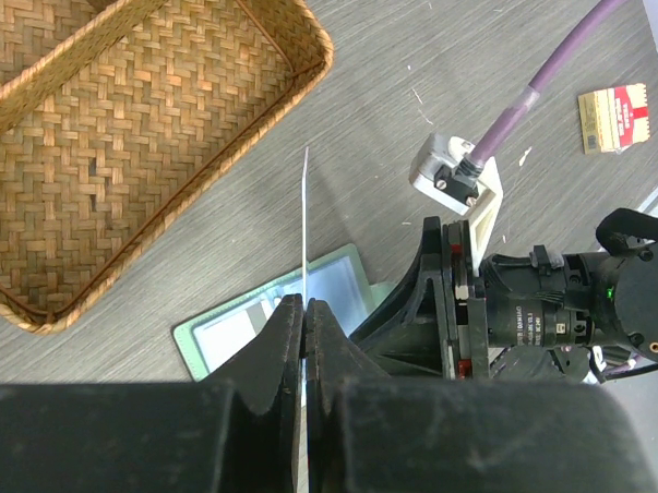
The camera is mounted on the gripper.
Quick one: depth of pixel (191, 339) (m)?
0.332 meters
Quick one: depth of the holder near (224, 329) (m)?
0.343 meters
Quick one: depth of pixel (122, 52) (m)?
0.304 meters
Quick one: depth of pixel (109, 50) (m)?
0.300 meters
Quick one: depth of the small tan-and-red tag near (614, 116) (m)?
0.530 meters
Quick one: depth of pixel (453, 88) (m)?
0.445 meters
